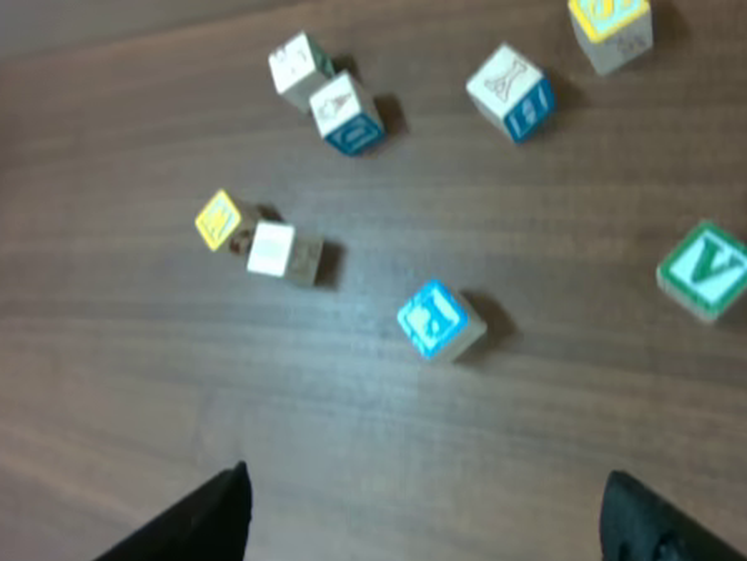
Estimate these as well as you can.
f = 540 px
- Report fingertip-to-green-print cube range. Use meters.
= 0.174
